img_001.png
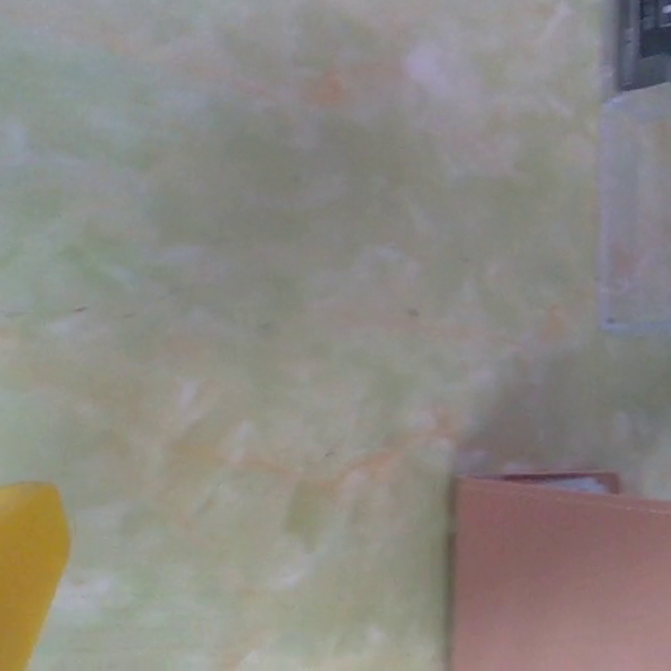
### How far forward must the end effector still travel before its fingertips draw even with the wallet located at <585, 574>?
Approx. 0.061 m

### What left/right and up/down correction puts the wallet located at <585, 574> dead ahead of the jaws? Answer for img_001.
0.061 m right; 0.105 m down

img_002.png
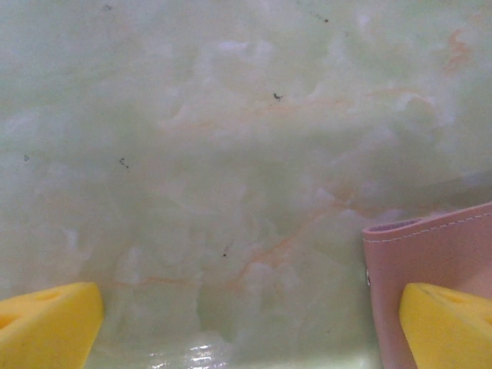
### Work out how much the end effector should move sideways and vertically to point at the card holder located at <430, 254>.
0.056 m right; 0.008 m up

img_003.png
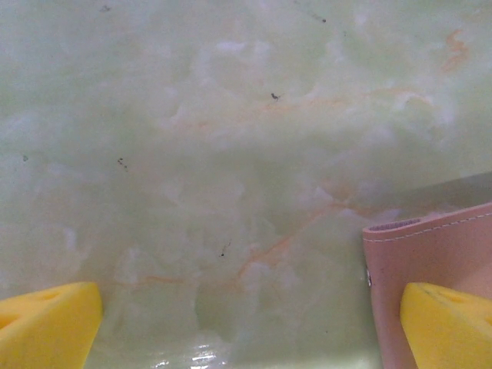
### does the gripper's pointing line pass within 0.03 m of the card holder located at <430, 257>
No

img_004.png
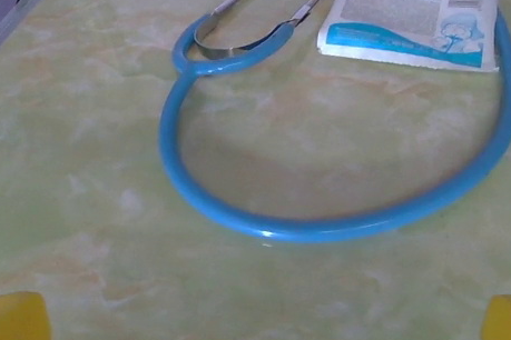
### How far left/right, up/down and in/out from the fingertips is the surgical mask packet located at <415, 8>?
0.089 m right; 0.020 m up; 0.205 m forward

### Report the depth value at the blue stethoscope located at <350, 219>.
Approx. 0.178 m

